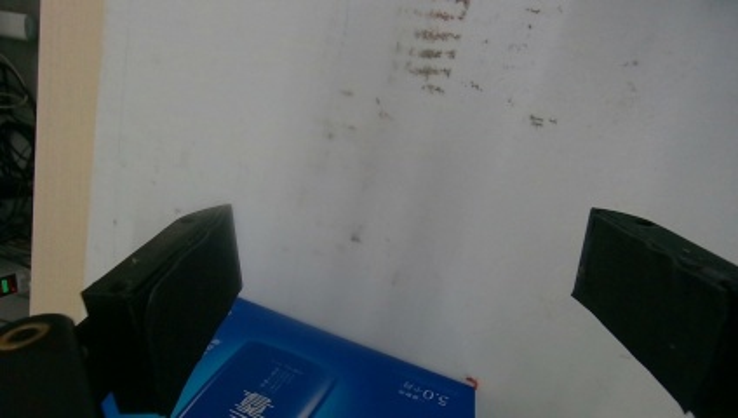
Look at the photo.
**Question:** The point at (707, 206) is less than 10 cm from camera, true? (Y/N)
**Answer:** N

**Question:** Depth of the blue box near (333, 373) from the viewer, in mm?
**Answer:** 249 mm

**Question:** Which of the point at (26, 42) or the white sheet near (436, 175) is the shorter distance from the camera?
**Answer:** The white sheet near (436, 175)

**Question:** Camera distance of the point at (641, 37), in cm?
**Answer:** 21.4 cm

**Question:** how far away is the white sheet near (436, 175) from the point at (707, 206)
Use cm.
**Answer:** 15.9 cm

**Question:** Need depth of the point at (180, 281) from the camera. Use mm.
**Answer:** 71 mm

